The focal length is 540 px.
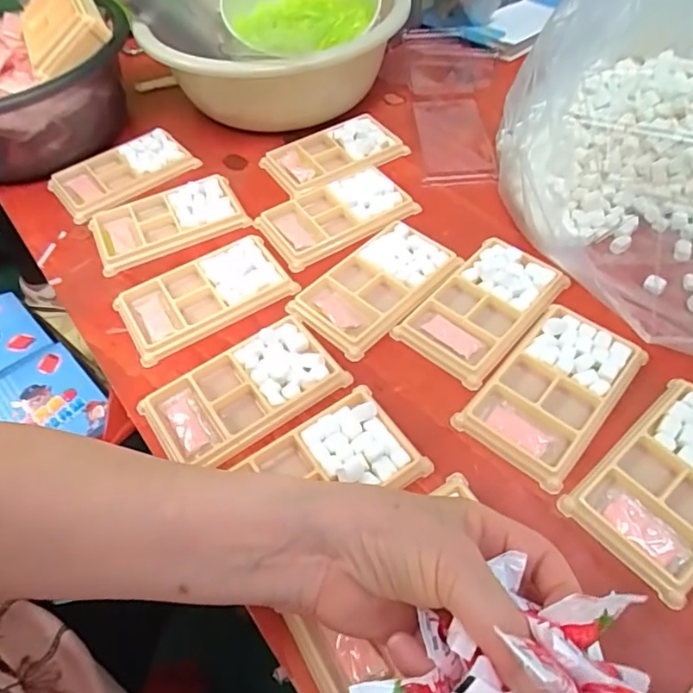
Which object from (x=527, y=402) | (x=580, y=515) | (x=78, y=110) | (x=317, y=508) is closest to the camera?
(x=317, y=508)

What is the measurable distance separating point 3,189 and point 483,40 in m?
0.585

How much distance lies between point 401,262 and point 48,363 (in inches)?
22.29

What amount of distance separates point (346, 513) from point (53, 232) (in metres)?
0.425

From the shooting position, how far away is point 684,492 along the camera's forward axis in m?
0.342

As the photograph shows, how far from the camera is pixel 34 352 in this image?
0.771 metres

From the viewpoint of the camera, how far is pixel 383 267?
445mm

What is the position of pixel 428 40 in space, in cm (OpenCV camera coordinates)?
(10.6, -39.5, 69.4)

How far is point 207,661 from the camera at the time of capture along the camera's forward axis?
2.750ft

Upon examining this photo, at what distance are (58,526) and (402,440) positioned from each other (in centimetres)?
20.6

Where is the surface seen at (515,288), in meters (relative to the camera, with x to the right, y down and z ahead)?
(0.136, -0.047, 0.431)

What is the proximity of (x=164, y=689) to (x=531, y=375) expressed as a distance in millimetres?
779

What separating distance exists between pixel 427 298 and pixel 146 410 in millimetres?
231

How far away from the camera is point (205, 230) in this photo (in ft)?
1.608

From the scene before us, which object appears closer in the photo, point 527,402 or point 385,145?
point 527,402

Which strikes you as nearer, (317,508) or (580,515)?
(317,508)

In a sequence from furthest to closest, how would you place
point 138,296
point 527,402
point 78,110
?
point 78,110, point 138,296, point 527,402

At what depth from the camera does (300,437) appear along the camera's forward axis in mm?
365

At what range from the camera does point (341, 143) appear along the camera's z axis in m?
0.553

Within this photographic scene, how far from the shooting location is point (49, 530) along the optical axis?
24.5 cm

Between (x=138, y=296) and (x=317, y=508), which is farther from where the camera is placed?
(x=138, y=296)

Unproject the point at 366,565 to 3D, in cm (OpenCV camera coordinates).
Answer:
(0.9, 9.3, 22.9)

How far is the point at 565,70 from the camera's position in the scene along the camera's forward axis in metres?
0.537
